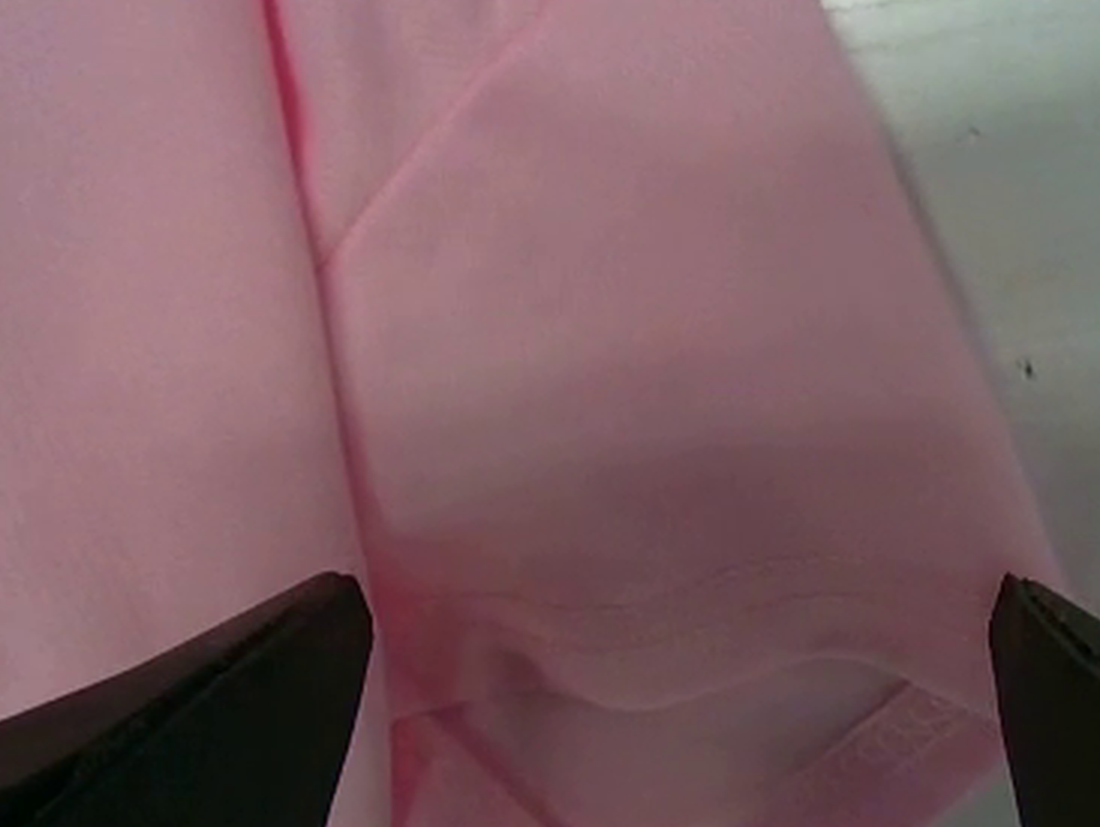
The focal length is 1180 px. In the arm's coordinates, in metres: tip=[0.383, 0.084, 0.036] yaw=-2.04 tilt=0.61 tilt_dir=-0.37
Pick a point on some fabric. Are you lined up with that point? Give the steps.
Fabric: pixel (323, 151)
Spot straight below the gripper: (693, 559)
Error right in the image ≈ -0.045 m
Error up in the image ≈ 0.056 m
Image right, in the arm's axes = (cos(yaw), sin(yaw)) = (cos(-2.04), sin(-2.04)) = (-0.452, -0.892)
Image up, in the arm's axes = (-sin(yaw), cos(yaw)) = (0.892, -0.452)
Move = error right × image right + error up × image up = -0.045 × (-0.452, -0.892) + 0.056 × (0.892, -0.452) = (0.070, 0.015) m
Goal = tip + move = (0.383, 0.084) + (0.070, 0.015) = (0.453, 0.099) m
Distance to move = √(0.070² + 0.015²) = 0.072 m
Lined up (within 0.02 m)? 0.072 ≥ 0.02, so no
